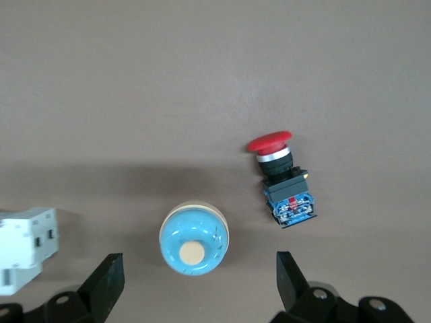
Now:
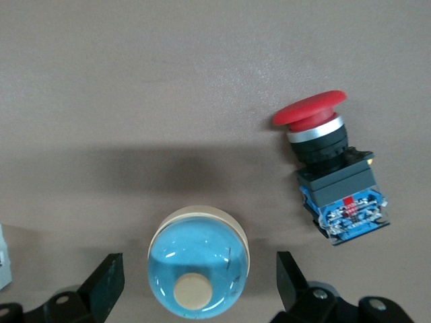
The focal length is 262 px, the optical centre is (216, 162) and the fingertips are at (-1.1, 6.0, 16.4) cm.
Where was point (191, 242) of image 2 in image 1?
[191, 223]
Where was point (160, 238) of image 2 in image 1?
[171, 220]
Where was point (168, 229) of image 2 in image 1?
[175, 214]
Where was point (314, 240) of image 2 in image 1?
[273, 228]
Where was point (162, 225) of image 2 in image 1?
[171, 212]
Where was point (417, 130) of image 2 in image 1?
[340, 158]
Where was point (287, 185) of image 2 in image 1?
[256, 189]
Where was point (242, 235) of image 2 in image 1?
[224, 221]
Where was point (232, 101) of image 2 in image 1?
[222, 132]
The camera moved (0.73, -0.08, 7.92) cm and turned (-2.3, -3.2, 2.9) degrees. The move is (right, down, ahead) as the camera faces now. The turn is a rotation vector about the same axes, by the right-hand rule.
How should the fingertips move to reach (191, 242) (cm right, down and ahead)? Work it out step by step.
Same point in image 1: (191, 223)
Lens distortion: small
With the camera's turn undone = (191, 223) rotated by (2.3, 3.2, -2.9) degrees = (209, 213)
Shift in y = 213 - 242 = -29 px
Pixels from centre = 213 - 162 = 51 px
Depth = (focal length × move down - pixels from centre × move ahead) / shift = (262 × (-0.08) - 51 × 7.92) / (-29) = (-20.96 - 403.92) / (-29) = -424.88 / (-29) = 14.7 cm
Right of the camera = (x - centre x) × depth / focal length = (191 - 216) × 14.7 / 262 = -1.4 cm
Down from the camera = (y - centre y) × depth / focal length = (242 - 162) × 14.7 / 262 = 4.5 cm
Offset = (right, down, depth) - fingertips = (-1.4, 4.5, 14.7) - (-1.1, 6.0, 16.4) = (-0.3, -1.5, -1.7) cm
Is that point where the fingertips would close? maybe
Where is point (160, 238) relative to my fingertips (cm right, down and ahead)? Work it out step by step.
Same point in image 1: (171, 220)
Lens distortion: small
With the camera's turn undone = (171, 220) rotated by (2.3, 3.2, -2.9) degrees = (189, 210)
Shift in x = 189 - 160 = 29 px
Pixels from centre = 189 - 216 = -27 px
Depth = (focal length × move right - pixels from centre × move ahead) / shift = (262 × 0.73 - (-27) × 7.92) / 29 = (191.26 - (-213.84)) / 29 = 405.1 / 29 = 14.0 cm
Right of the camera = (x - centre x) × depth / focal length = (160 - 216) × 14.0 / 262 = -3.0 cm
Down from the camera = (y - centre y) × depth / focal length = (238 - 162) × 14.0 / 262 = 4.1 cm
Offset = (right, down, depth) - fingertips = (-3.0, 4.1, 14.0) - (-1.1, 6.0, 16.4) = (-1.9, -1.9, -2.4) cm
Is that point where the fingertips would close? no
